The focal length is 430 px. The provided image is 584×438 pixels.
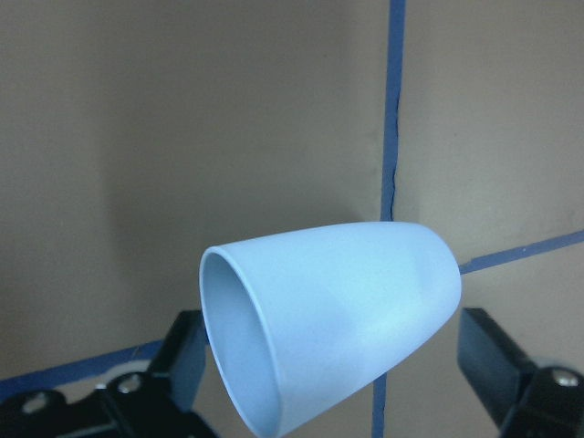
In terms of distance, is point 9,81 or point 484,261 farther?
point 484,261

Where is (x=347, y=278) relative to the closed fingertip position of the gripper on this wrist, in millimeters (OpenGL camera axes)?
(6, 16, 0)

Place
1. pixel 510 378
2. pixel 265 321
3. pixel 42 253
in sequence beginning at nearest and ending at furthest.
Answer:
pixel 510 378 → pixel 265 321 → pixel 42 253

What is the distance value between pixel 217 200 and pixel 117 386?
110 mm

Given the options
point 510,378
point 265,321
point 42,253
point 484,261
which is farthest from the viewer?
point 484,261

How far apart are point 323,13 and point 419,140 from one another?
0.088 m

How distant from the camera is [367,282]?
163 mm

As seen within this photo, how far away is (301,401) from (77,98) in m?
0.139

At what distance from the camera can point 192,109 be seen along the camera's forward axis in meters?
0.182

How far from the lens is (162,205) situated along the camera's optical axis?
0.187m

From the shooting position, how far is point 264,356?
190 mm

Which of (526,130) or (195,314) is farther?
(526,130)

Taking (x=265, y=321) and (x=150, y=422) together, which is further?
(x=265, y=321)

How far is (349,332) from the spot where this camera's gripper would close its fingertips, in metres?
0.010

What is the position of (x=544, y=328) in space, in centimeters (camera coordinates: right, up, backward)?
(19.8, -9.0, -34.5)

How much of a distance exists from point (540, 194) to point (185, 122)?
249 millimetres

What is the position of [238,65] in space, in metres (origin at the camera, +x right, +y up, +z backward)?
(-0.027, 0.067, -0.187)

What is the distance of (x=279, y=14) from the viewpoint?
0.620 ft

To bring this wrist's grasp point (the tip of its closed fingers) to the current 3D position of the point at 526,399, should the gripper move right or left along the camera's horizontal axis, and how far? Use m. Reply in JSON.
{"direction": "right", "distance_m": 0.039}

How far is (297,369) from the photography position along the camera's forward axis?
139 mm

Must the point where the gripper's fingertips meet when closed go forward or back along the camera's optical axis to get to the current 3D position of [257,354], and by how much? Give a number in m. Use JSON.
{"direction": "forward", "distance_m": 0.031}

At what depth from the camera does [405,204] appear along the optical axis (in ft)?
0.813

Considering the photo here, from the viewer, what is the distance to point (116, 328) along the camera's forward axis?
0.192m

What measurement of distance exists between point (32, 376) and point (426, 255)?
0.177 m

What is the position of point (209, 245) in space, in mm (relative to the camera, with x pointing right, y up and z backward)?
(-42, -13, -201)

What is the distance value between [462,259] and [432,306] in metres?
0.113

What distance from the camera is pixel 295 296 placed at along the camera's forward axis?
147 mm
